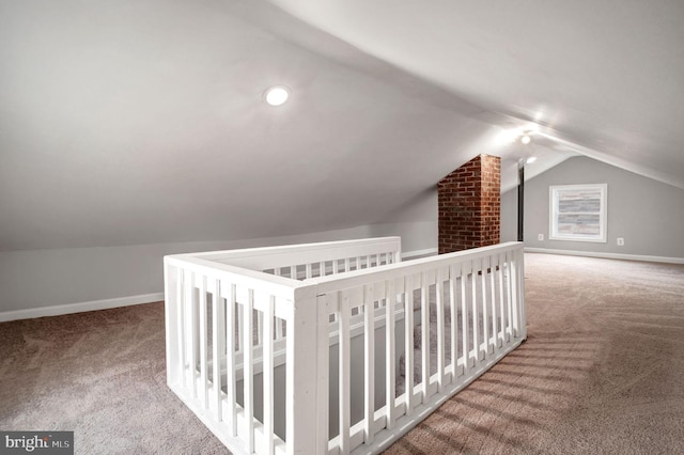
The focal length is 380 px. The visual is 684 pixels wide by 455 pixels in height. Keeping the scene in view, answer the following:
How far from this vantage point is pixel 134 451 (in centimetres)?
151

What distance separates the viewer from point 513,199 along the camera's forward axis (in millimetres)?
7957

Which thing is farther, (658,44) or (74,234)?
(74,234)

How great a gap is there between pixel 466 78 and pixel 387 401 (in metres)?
1.80

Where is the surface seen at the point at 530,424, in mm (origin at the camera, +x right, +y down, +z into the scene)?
(811, 848, 1638)

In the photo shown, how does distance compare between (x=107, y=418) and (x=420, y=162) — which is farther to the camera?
(x=420, y=162)

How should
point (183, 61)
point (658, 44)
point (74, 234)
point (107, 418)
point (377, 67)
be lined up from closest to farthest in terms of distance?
1. point (658, 44)
2. point (107, 418)
3. point (183, 61)
4. point (377, 67)
5. point (74, 234)

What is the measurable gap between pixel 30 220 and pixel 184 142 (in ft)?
4.61

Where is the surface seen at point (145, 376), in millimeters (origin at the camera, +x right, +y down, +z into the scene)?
(-1137, 864, 2207)

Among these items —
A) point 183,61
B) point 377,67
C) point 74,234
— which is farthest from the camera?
point 74,234

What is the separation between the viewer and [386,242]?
3.04 meters

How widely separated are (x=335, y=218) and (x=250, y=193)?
1630 mm

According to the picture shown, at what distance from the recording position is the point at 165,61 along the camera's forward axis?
2.14m

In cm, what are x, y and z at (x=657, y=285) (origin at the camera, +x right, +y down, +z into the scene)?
(370, 68, 446)

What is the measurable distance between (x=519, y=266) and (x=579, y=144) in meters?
2.51

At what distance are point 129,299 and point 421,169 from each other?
11.8ft

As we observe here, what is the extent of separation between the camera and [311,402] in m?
1.28

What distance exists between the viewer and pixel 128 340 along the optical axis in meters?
2.82

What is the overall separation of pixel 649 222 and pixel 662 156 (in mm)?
4410

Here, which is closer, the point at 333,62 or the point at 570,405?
the point at 570,405

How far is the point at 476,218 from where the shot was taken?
5070mm

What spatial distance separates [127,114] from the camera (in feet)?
7.69

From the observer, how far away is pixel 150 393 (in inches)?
78.7
